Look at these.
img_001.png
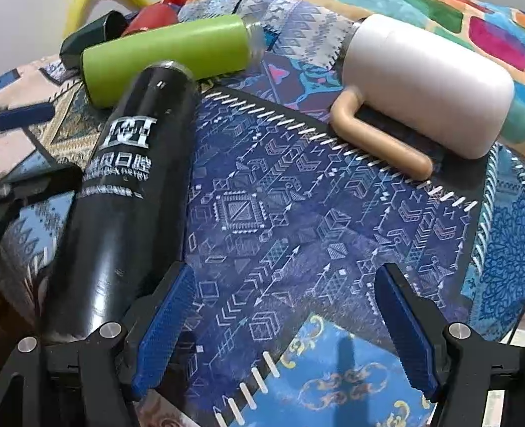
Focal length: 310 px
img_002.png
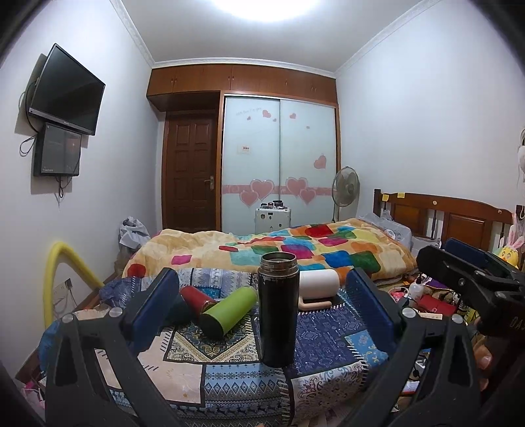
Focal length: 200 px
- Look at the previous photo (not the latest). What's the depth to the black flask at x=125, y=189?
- The camera is 13.3 cm from the black flask at x=125, y=189.
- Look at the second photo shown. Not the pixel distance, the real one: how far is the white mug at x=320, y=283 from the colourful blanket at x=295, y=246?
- It comes to 57.3 cm.
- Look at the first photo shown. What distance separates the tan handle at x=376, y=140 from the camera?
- Its depth is about 21.0 cm.
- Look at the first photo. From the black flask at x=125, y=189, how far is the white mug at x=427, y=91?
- That's roughly 20.2 cm.
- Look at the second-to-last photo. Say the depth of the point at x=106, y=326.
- Around 7.7 cm.
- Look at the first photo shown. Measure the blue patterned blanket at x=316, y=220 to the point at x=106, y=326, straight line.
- It comes to 14.1 cm.
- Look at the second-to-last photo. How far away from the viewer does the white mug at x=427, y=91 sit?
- I'd say 18.5 cm.
